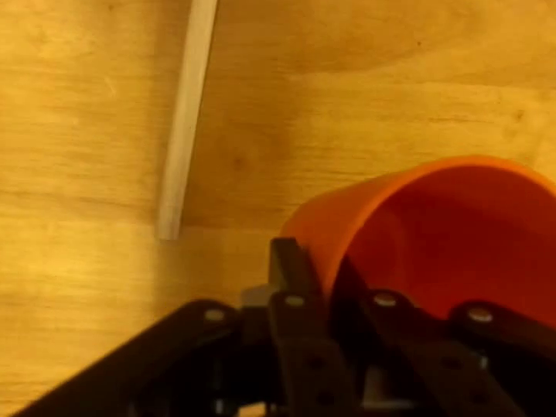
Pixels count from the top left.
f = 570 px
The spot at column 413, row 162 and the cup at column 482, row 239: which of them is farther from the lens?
The farther one is the spot at column 413, row 162.
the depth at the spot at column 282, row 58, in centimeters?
The spot at column 282, row 58 sits about 27.8 cm away.
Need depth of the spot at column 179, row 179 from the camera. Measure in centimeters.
Maybe 26.4 cm.
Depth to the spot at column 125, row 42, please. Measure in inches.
I'd estimate 10.4 in.
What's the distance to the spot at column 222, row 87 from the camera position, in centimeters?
Roughly 27.4 cm from the viewpoint.
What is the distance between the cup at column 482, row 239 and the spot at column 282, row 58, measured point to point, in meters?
Roughly 0.131 m.
